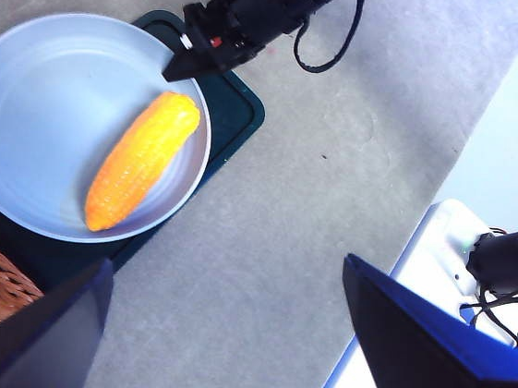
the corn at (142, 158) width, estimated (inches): 1.8
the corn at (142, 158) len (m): 0.141
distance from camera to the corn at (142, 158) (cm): 34.0
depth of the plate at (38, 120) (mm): 365
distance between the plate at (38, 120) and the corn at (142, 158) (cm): 10.4
